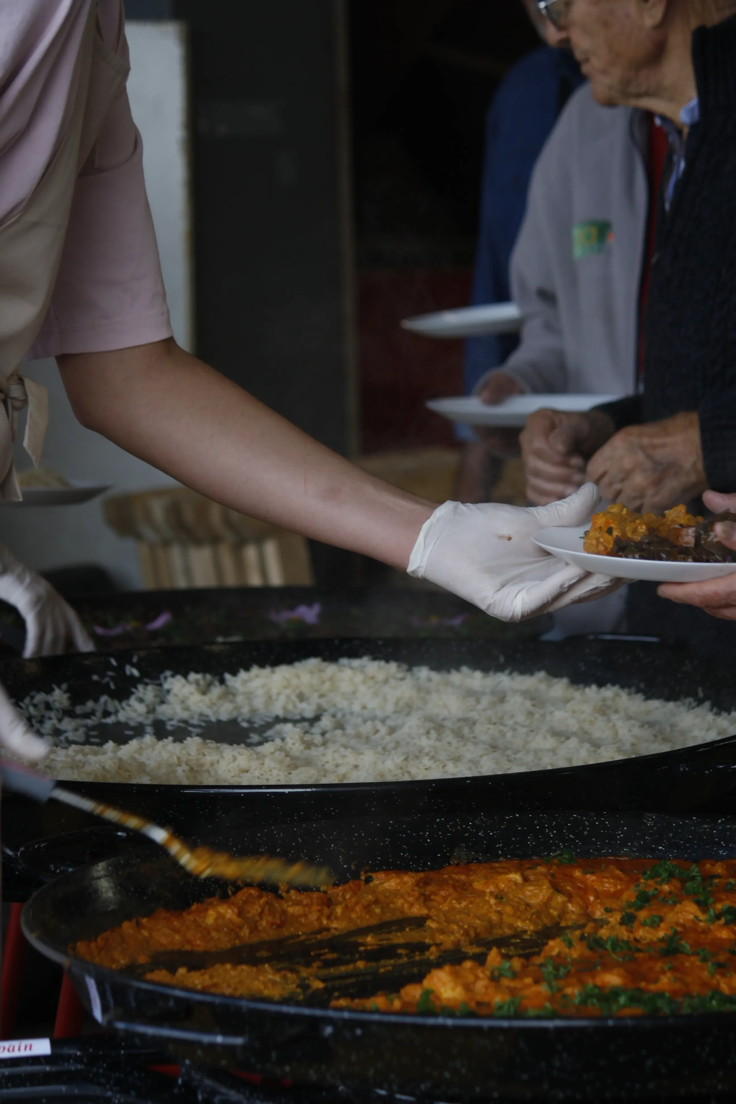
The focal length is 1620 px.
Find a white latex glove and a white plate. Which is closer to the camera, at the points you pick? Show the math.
White latex glove: pixel (506, 556), depth ≈ 138.5 cm
White plate: pixel (511, 407), depth ≈ 187.1 cm
Depths: 138.5 < 187.1
Closer to the camera: white latex glove
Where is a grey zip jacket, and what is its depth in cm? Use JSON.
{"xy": [583, 254], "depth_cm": 202.8}
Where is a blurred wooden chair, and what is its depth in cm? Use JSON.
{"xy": [205, 542], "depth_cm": 263.1}
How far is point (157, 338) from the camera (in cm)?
141.2
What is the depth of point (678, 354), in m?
1.736
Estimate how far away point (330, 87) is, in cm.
310.4
